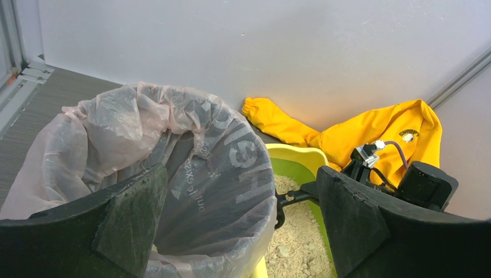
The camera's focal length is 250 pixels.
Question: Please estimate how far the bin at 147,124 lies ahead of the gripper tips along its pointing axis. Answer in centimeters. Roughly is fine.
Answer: 11

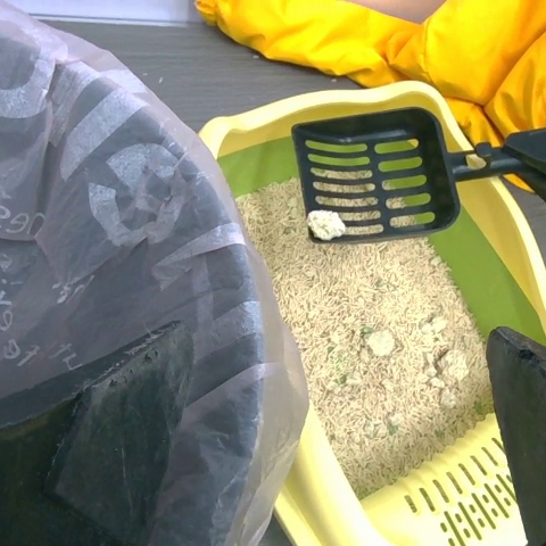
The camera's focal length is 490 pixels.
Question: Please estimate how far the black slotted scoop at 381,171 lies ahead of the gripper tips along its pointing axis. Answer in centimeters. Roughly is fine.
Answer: 22

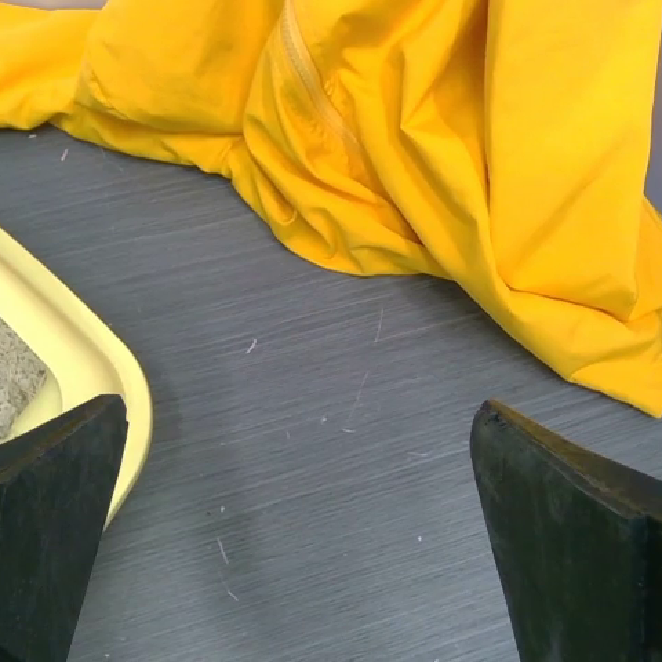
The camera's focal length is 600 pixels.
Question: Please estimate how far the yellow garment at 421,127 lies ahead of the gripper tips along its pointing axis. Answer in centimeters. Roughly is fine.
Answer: 26

